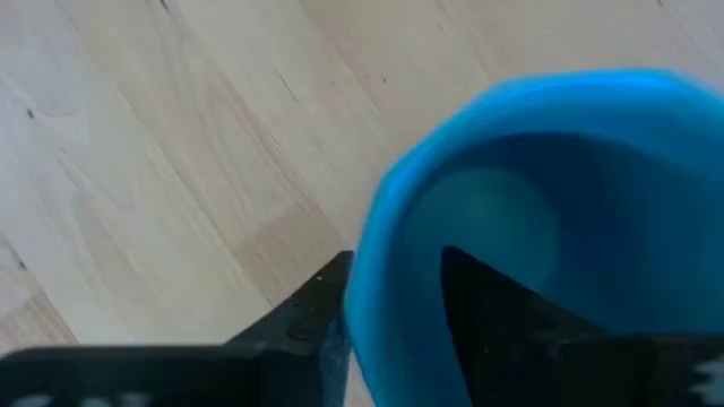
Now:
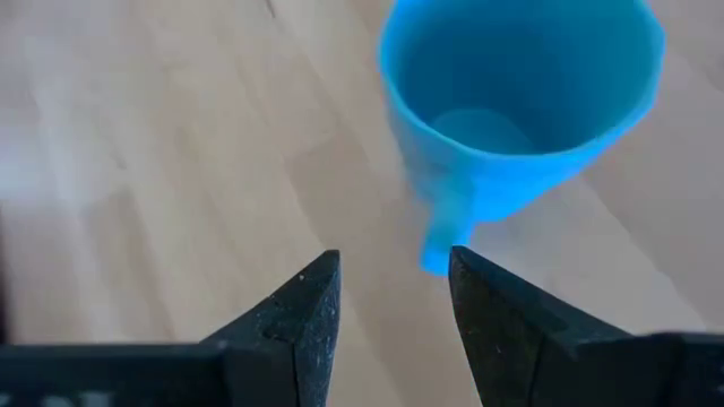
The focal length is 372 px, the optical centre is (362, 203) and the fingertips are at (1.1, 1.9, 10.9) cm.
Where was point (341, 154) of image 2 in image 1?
[300, 229]
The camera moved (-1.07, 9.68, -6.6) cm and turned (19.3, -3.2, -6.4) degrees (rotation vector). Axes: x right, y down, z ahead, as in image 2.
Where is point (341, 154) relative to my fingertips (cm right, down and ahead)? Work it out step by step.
In image 1: (300, 229)
Lens distortion: small
Corrected for the turn = (300, 229) rotated by (-19.3, 3.2, 6.4) degrees = (307, 355)
Shift in y = 355 − 154 = 201 px
Pixels from centre = 355 − 203 = 152 px
Depth = (focal length × move down − pixels from centre × move ahead) / shift = (372 × 9.68 − 152 × (-6.6)) / 201 = (3600.96 − (-1003.2)) / 201 = 4604.16 / 201 = 22.9 cm
Right of the camera = (x − centre x) × depth / focal length = (341 − 362) × 22.9 / 372 = -1.3 cm
Down from the camera = (y − centre y) × depth / focal length = (154 − 203) × 22.9 / 372 = -3.0 cm
From the fingertips = (right, down, depth) − fingertips = (-1.3, -3.0, 22.9) − (1.1, 1.9, 10.9) = (-2.4, -4.9, 12.0) cm
If I closed now, would that point be between the fingertips? no
